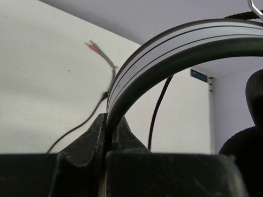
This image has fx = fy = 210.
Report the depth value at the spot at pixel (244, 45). Around 3.5 in
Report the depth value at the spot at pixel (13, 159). Around 1.3 in
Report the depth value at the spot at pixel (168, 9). Around 22.1 in
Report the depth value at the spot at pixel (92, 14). Around 23.4 in
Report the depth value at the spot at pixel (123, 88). Around 4.2 in
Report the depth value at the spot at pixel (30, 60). Around 19.6 in
